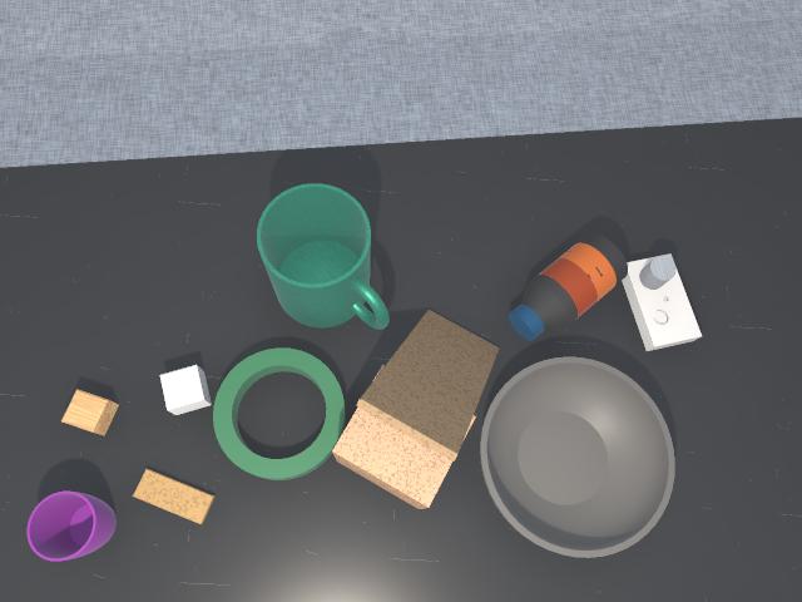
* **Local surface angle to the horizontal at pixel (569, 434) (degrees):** 0
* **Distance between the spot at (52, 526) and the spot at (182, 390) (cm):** 13.5
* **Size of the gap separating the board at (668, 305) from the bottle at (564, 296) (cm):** 0.9
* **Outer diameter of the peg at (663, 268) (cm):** 2.3
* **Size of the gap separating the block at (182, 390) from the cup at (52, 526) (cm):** 8.1
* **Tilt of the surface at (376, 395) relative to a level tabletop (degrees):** 49
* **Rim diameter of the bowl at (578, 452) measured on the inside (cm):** 14.4
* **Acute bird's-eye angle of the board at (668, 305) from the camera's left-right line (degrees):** 77
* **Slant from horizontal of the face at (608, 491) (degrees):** 28
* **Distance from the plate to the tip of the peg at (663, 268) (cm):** 2.4
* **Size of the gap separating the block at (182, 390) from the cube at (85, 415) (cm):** 4.3
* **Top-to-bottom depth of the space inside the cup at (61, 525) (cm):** 5.5
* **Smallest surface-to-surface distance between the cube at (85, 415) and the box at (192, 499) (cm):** 4.7
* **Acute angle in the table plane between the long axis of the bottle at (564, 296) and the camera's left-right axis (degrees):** 40
